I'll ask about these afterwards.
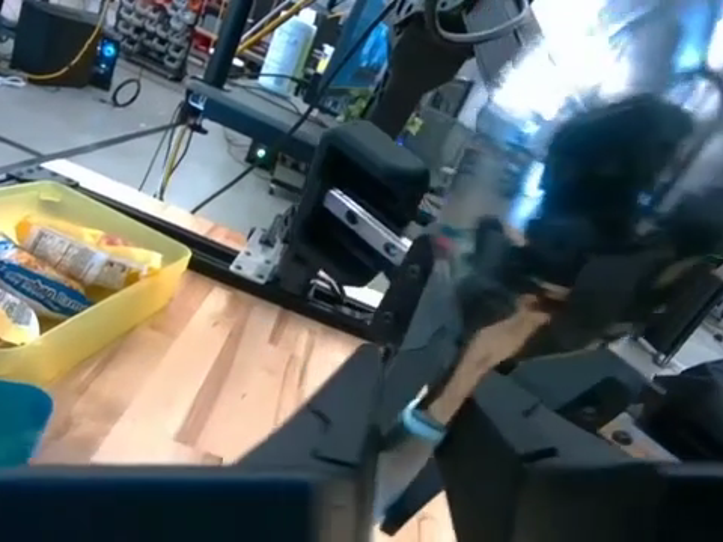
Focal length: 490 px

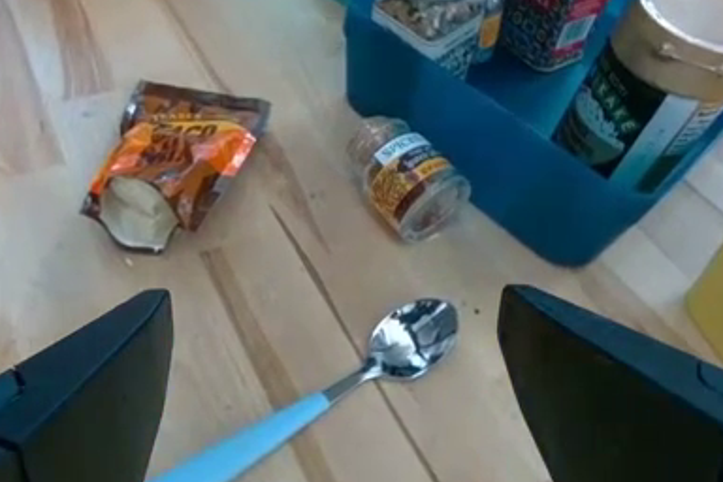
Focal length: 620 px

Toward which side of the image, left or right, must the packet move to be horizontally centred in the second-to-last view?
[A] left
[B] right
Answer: B
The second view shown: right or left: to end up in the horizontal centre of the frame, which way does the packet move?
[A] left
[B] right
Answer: B
